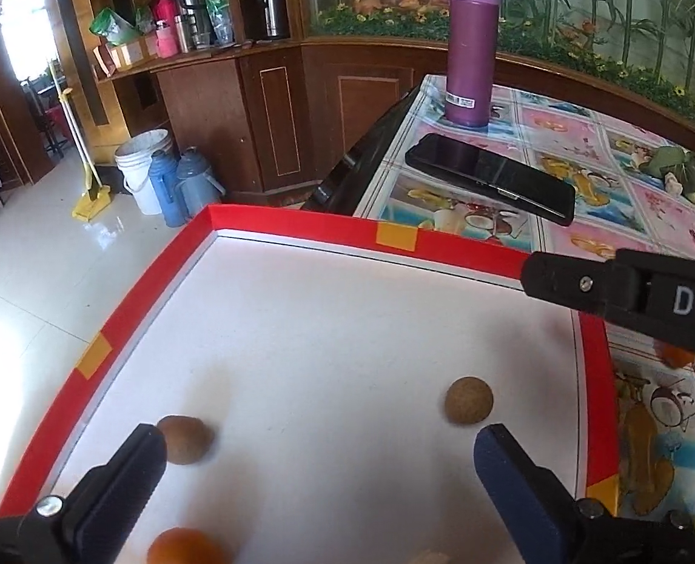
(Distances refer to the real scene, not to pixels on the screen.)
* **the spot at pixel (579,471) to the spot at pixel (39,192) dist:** 344 centimeters.
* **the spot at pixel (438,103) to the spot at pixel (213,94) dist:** 114 centimeters.
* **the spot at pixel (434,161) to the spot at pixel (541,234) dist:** 12 centimeters.
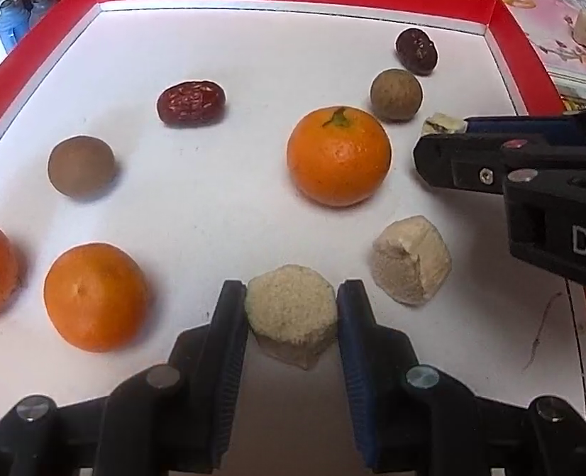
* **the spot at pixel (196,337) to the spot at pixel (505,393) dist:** 9 centimeters.
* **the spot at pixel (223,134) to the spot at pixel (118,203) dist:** 5 centimeters.
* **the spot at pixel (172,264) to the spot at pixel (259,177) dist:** 5 centimeters.
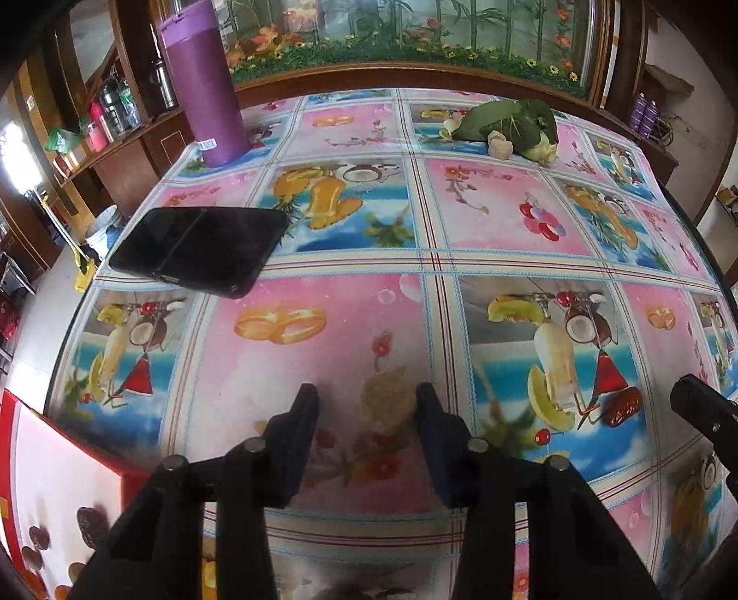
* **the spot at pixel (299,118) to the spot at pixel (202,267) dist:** 28 centimeters.
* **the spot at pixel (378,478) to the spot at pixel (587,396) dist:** 12 centimeters.
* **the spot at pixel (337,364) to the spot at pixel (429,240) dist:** 10 centimeters.
